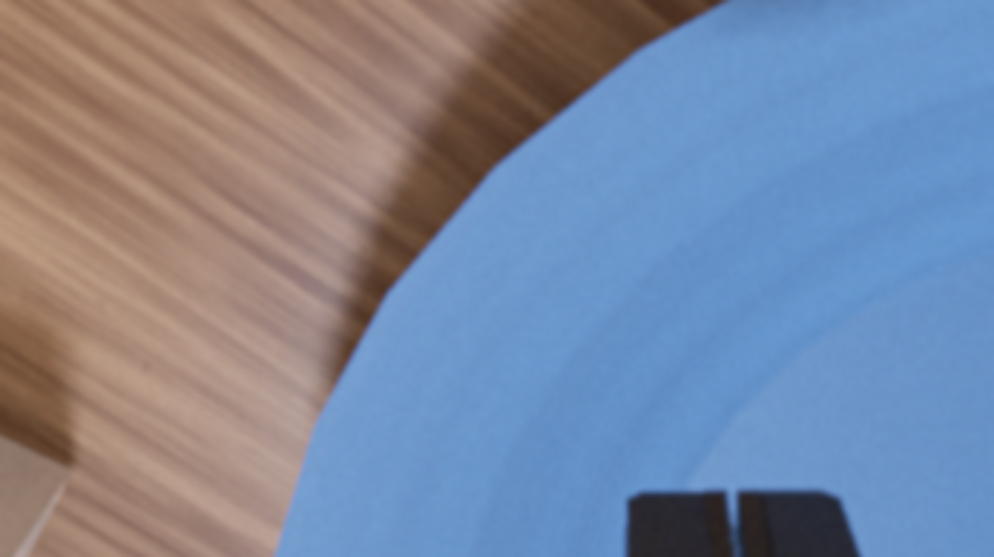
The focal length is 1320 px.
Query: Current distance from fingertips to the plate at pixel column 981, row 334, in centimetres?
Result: Roughly 7.6 centimetres.
